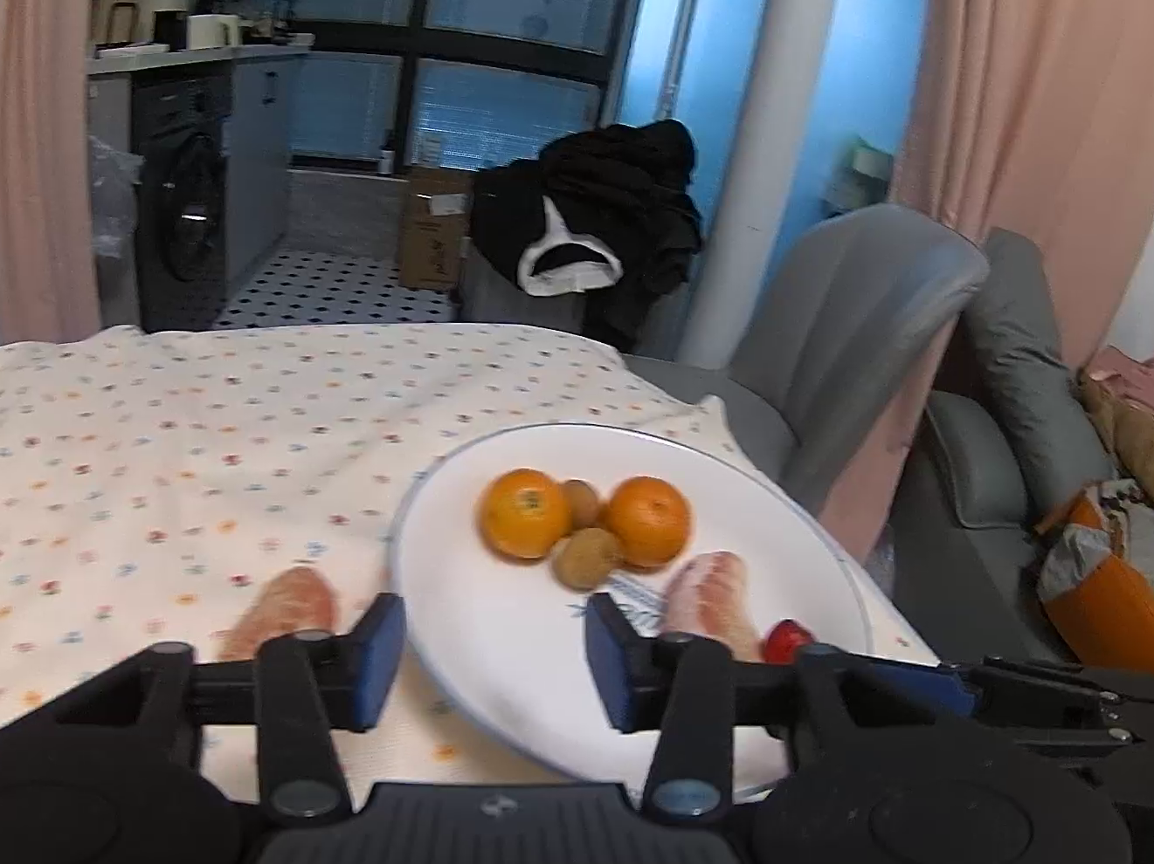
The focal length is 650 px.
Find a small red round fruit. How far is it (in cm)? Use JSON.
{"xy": [787, 628], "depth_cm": 24.8}
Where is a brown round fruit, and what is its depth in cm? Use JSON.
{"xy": [588, 558], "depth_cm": 27.5}
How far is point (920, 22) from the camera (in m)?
0.824
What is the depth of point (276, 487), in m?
0.315
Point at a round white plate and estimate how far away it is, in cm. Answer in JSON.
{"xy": [495, 628], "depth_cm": 26.0}
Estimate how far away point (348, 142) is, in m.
2.494
